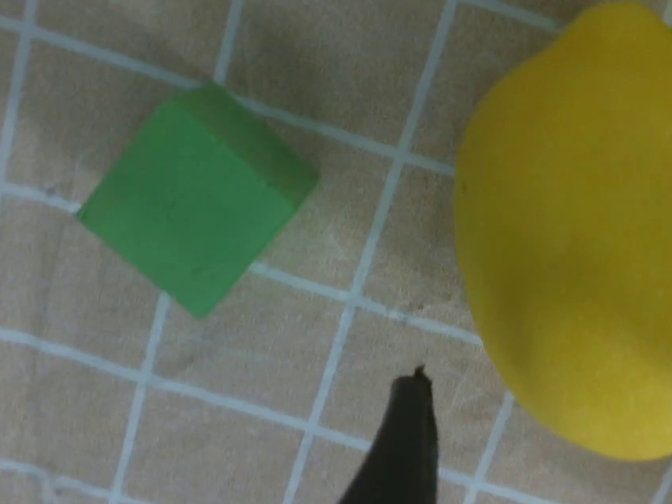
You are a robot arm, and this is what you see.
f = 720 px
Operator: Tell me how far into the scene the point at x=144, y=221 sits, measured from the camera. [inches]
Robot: 6.2 inches or so.
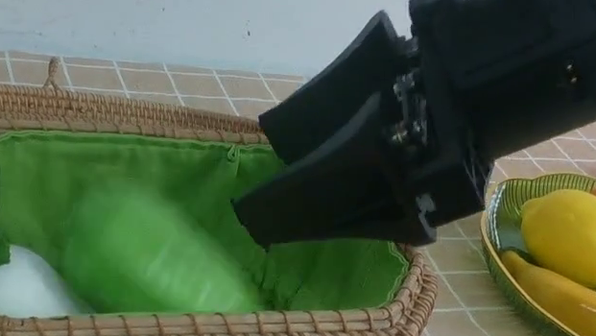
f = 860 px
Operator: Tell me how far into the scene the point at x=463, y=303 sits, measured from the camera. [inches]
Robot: 24.5 inches or so.
